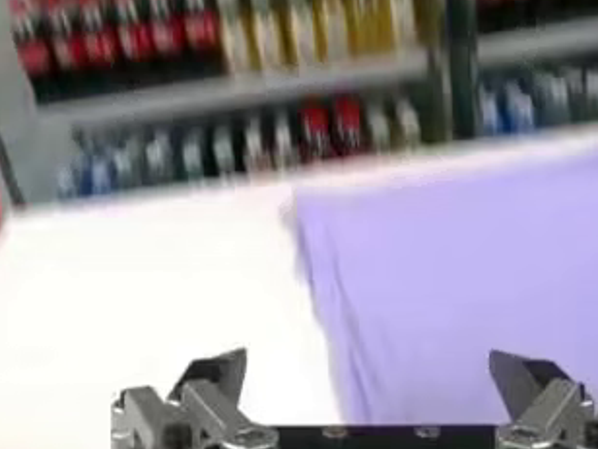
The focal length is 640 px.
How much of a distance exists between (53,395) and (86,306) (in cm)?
8.0

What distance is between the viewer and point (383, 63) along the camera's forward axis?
1359mm

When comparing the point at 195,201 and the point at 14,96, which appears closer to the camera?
the point at 195,201

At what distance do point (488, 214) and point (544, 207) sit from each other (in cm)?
4.0

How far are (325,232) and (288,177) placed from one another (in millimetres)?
98

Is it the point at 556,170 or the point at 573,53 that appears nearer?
the point at 556,170

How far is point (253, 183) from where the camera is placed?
1.762 ft

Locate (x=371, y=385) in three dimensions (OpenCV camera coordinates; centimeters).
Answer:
(3.7, 8.1, 32.5)

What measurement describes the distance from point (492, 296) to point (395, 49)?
109.0cm

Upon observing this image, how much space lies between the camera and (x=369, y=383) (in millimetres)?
327

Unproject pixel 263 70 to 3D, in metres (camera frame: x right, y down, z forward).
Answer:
(-0.076, -0.327, 1.365)

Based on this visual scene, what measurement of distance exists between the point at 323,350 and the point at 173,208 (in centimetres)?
21.8

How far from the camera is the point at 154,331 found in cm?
39.4

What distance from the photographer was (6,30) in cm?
135.4

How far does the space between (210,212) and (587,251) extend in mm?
275

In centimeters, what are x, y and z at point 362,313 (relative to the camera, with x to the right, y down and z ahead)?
(3.7, 5.2, 37.3)

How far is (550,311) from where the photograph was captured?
347mm

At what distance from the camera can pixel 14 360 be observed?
393 millimetres

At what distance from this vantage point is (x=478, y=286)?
0.376 metres

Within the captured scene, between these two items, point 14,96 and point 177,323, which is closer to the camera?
point 177,323

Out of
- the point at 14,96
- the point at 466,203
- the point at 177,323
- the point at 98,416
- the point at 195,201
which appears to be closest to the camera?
the point at 98,416

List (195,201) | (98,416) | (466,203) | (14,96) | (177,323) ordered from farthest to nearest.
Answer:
(14,96)
(195,201)
(466,203)
(177,323)
(98,416)

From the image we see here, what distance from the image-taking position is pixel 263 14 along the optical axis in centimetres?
132.3
